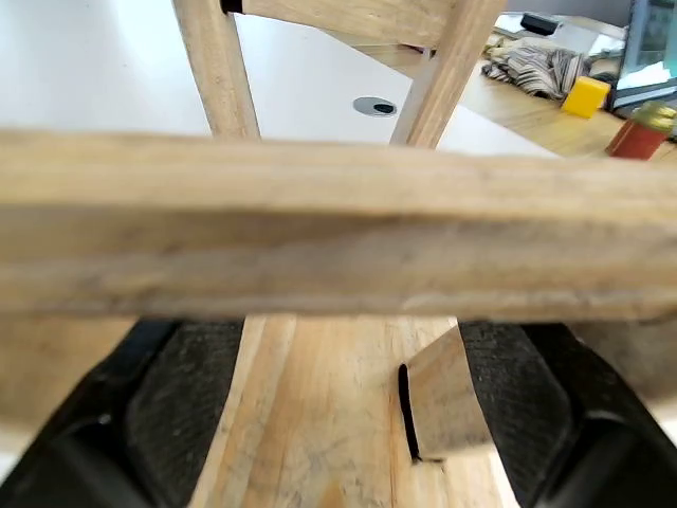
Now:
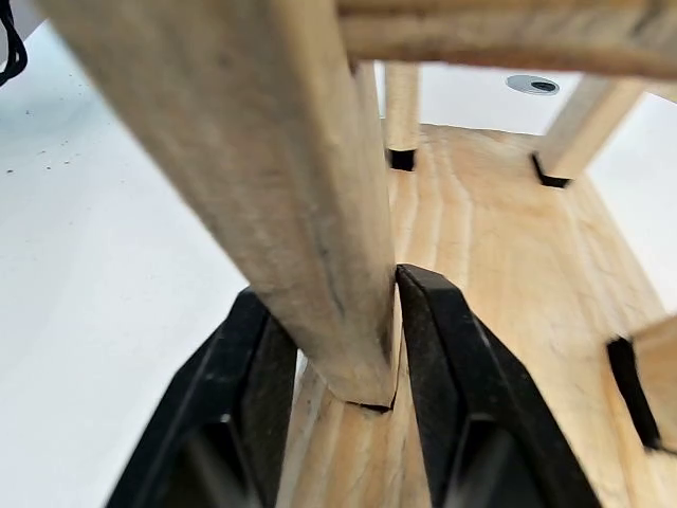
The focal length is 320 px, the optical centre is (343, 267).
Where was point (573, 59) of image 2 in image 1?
moved
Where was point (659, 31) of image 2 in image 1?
moved
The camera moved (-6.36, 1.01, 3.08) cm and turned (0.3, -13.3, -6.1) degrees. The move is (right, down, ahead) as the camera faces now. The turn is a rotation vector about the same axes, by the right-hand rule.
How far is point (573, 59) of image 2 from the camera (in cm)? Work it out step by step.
In image 1: it moved, so can't triangulate
Depth ~ 4.2 cm
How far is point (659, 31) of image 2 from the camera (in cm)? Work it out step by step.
In image 1: it moved, so can't triangulate
Depth ~ 3.7 cm
